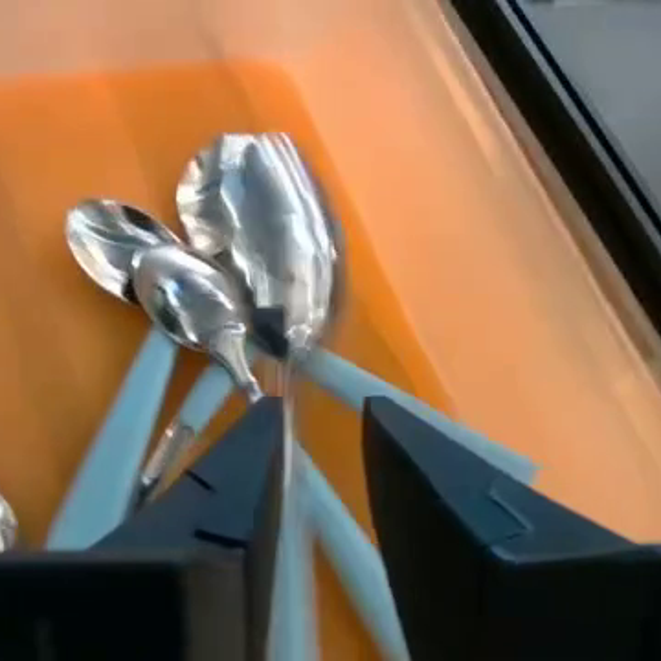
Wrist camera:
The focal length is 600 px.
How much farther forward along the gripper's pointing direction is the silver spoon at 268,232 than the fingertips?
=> Around 2.9 inches
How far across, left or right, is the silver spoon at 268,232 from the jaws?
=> Left 0.6 inches
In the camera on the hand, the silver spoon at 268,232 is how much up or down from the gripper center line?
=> Up 0.9 inches
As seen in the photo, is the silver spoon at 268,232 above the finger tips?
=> Yes
